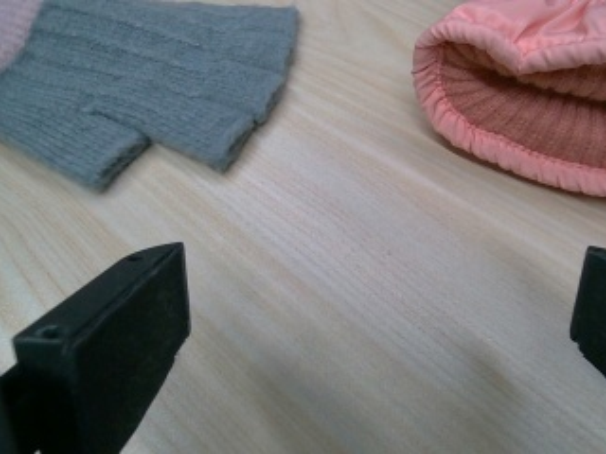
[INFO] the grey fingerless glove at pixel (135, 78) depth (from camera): 7.1 inches.
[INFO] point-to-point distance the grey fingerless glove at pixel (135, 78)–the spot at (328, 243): 4.5 inches.
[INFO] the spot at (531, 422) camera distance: 4.1 inches.
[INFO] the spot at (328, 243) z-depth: 5.3 inches.
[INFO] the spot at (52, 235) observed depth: 5.7 inches.
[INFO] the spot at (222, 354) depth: 4.7 inches.
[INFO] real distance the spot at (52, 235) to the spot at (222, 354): 2.9 inches.
